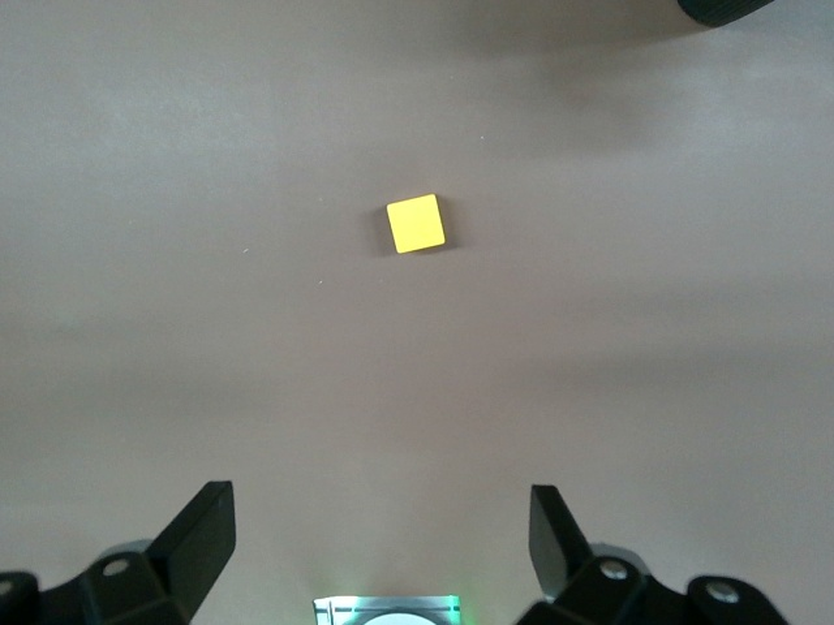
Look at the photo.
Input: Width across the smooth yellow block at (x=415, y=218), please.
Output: 0.047 meters
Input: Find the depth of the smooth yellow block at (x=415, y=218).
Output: 0.495 meters
